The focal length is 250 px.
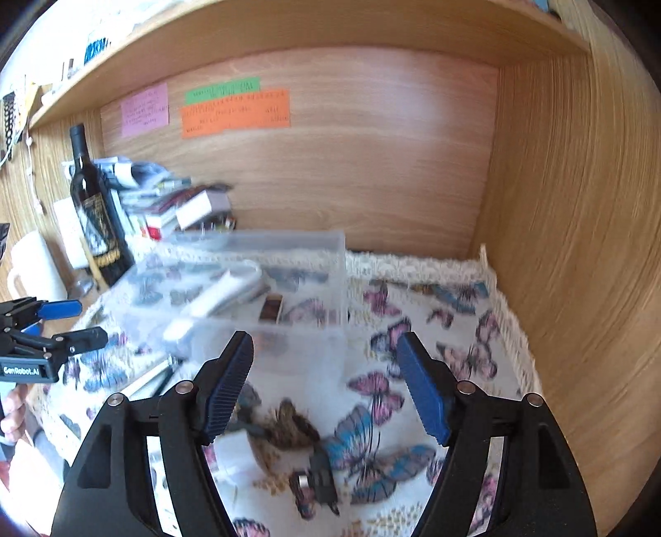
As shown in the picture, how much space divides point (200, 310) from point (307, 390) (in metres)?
0.15

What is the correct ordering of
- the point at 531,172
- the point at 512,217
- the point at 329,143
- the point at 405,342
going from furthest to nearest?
the point at 329,143 → the point at 512,217 → the point at 531,172 → the point at 405,342

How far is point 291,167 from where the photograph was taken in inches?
14.94

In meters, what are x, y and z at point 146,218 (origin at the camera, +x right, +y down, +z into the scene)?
(-0.294, -0.092, 0.340)

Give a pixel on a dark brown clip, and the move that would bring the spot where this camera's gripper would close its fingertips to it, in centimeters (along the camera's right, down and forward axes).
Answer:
(290, 425), offset (-3.0, 9.1, 5.8)

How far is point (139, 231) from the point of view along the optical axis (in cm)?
35.2

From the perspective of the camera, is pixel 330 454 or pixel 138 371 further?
pixel 138 371

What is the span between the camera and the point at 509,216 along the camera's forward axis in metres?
0.26

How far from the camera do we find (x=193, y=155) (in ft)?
1.25

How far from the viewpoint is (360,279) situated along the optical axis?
0.35 metres

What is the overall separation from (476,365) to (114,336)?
0.44m

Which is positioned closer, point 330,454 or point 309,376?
point 330,454

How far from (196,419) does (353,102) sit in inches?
15.26

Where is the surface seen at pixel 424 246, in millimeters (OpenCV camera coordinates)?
(172, -48, 416)

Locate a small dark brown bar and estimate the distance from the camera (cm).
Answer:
[272, 309], 28.7 cm

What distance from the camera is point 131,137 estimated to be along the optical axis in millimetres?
360

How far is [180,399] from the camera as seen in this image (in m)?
0.06

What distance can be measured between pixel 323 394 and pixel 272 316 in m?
0.10

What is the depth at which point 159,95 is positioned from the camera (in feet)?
1.01
